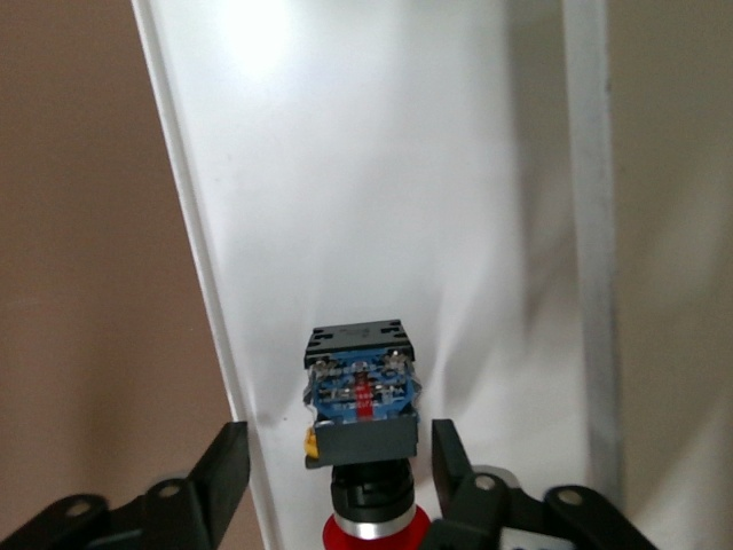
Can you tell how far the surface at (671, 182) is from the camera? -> About 16.2 cm.
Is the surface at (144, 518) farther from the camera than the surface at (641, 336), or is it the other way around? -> It's the surface at (641, 336).
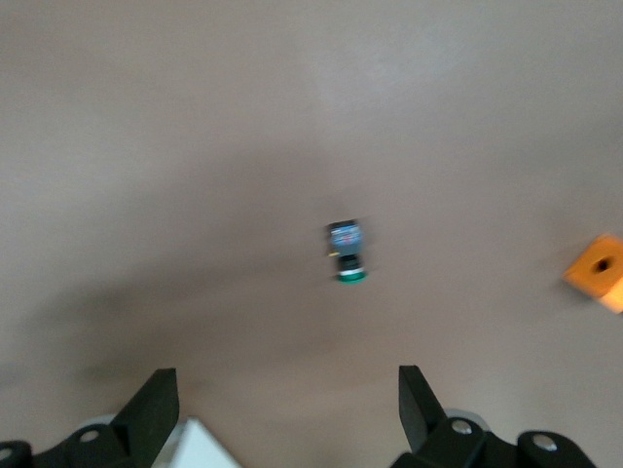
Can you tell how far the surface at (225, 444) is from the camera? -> About 60.4 cm.
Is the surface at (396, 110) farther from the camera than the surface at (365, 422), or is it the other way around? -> It's the surface at (365, 422).
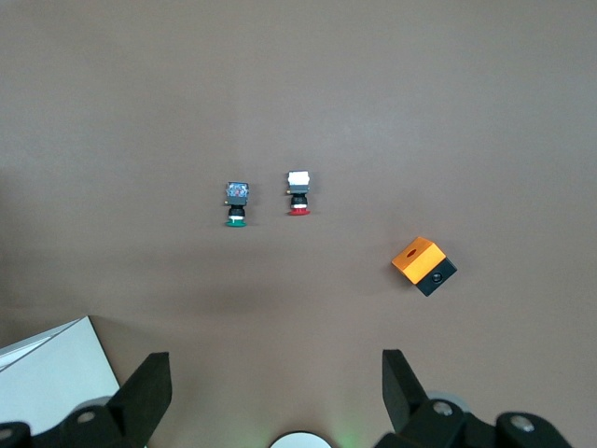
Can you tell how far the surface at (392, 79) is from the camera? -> About 64.6 cm.
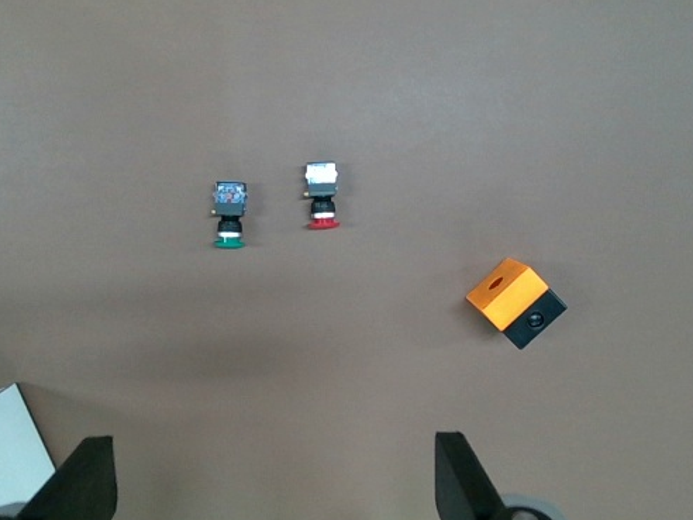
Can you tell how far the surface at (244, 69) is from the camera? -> About 64.0 cm.
